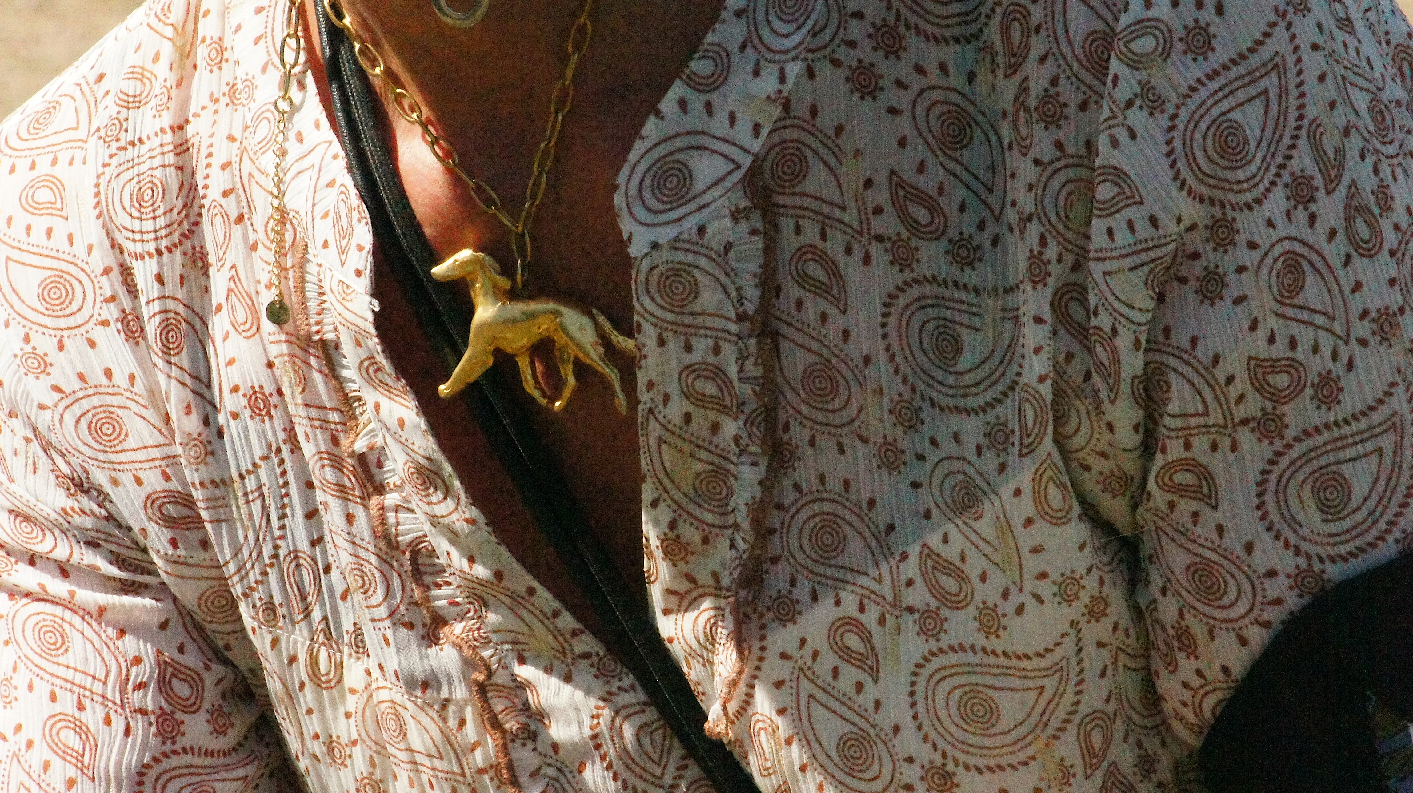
Q: Tell me the actual length of the gold dog pendant at (x=526, y=331). Measure in inches.
A: 2.5 inches
